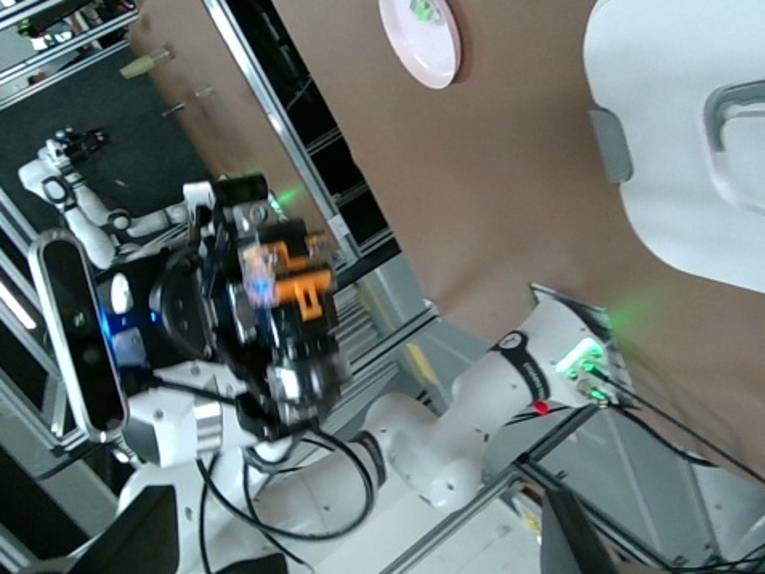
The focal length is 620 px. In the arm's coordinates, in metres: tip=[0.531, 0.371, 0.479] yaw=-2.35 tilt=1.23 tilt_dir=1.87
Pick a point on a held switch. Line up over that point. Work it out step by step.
Held switch: pixel (286, 292)
Spot straight below the gripper: right of the image
Error right in the image ~ -0.083 m
Error up in the image ~ -0.034 m
Image right, in the arm's axes = (cos(yaw), sin(yaw)) = (cos(-2.35), sin(-2.35)) = (-0.703, -0.711)
Image up, in the arm's axes = (-sin(yaw), cos(yaw)) = (0.711, -0.703)
Move = error right * image right + error up * image up = -0.083 * (-0.703, -0.711) + (-0.034) * (0.711, -0.703) = (0.034, 0.083) m
Goal = tip + move = (0.531, 0.371) + (0.034, 0.083) = (0.565, 0.454) m
Distance to move = sqrt(0.034**2 + 0.083**2) = 0.090 m
Lined up before the move (within 0.02 m)? 0.090 >= 0.02, so no
